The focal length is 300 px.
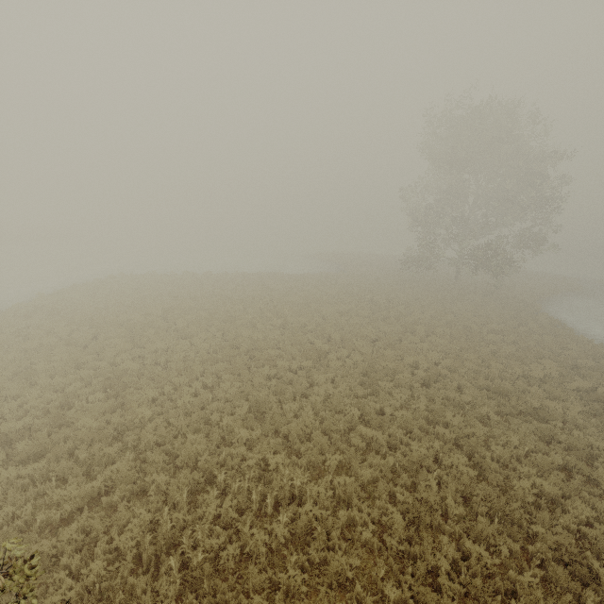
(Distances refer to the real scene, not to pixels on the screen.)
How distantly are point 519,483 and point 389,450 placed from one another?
3.65 meters

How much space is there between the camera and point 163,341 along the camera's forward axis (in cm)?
1598

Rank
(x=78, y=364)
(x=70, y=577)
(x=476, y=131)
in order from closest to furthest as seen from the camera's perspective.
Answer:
(x=70, y=577) < (x=78, y=364) < (x=476, y=131)

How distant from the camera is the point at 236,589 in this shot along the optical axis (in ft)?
20.4

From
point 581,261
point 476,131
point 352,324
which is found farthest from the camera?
point 581,261

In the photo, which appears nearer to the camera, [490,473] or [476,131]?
[490,473]

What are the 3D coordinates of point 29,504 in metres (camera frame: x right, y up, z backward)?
(-6.58, -4.89, -7.29)

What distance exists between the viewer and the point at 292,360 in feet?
48.3

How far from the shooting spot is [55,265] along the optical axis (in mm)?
34656

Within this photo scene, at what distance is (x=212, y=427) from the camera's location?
10102 millimetres

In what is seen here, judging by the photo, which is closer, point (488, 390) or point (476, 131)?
point (488, 390)

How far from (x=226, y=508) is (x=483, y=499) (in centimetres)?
681

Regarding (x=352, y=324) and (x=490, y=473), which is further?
(x=352, y=324)

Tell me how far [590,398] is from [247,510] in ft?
49.4

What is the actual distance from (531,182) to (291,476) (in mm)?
29373

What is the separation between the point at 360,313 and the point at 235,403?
12.7 m

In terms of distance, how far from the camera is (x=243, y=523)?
6840mm

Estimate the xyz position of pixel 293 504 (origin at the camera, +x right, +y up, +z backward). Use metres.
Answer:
(-0.23, -5.23, -7.80)

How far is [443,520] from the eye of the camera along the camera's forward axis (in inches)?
309
